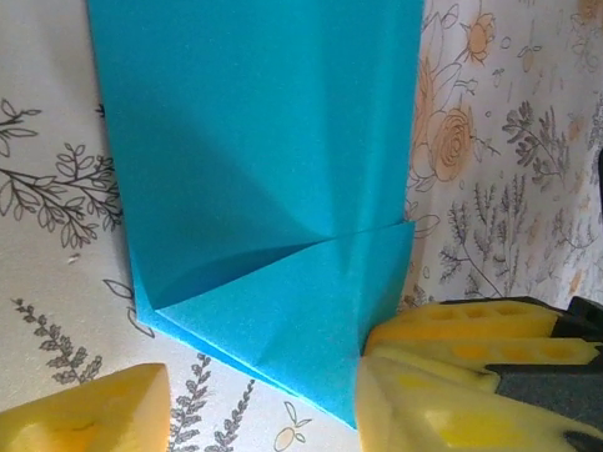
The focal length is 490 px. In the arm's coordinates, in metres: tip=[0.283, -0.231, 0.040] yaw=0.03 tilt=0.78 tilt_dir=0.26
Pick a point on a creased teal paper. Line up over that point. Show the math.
Creased teal paper: pixel (256, 29)
Where the gripper would land: (191, 337)
Offset right in the picture ~ 0.022 m
Offset up in the picture ~ 0.066 m
Picture right, in the arm's axes = (cos(yaw), sin(yaw)) = (cos(0.03), sin(0.03)) = (1.000, 0.030)
Picture up, in the arm's axes = (-sin(yaw), cos(yaw)) = (-0.030, 1.000)
Move = offset right * picture right + offset up * picture up = 0.022 * (1.000, 0.030) + 0.066 * (-0.030, 1.000) = (0.020, 0.067) m
Target = tip + move = (0.283, -0.231) + (0.020, 0.067) = (0.303, -0.164) m
Distance to move = sqrt(0.020**2 + 0.067**2) = 0.070 m
Lined up to begin with (within 0.02 m)? 0.070 >= 0.02, so no
